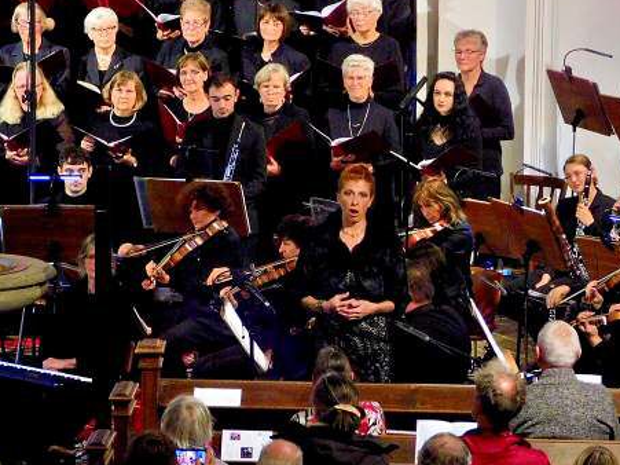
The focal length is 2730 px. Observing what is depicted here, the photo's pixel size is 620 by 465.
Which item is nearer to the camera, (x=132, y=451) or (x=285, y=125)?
(x=132, y=451)

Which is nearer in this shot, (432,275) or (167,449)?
(167,449)

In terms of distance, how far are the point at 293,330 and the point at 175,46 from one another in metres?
5.60

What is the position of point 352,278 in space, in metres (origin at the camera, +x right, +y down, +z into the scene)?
(0.19, 0.21, 12.48)

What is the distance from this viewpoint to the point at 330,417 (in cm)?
951

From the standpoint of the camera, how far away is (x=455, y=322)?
489 inches

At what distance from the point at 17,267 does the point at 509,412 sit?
12.8 ft

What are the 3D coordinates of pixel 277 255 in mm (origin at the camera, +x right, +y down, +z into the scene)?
(-206, 142, 17074)

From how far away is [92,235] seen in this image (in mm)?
13620

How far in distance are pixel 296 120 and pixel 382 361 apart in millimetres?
4839

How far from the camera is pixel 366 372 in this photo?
1240 cm

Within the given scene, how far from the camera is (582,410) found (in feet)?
33.9

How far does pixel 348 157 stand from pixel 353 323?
13.1ft

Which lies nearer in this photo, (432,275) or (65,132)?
(432,275)

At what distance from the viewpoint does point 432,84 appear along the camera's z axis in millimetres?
17244

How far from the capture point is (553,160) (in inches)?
783

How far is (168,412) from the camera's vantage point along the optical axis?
9.25 m

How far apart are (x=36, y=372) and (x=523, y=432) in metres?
2.07

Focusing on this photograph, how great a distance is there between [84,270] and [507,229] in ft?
7.77

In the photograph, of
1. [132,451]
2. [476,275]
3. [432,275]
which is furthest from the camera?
[476,275]

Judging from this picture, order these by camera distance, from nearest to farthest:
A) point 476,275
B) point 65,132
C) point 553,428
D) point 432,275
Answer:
1. point 553,428
2. point 432,275
3. point 476,275
4. point 65,132

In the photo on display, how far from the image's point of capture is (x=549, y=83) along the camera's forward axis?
19.8 metres

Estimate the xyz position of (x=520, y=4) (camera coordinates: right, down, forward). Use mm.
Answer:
(1539, -1665, 19945)
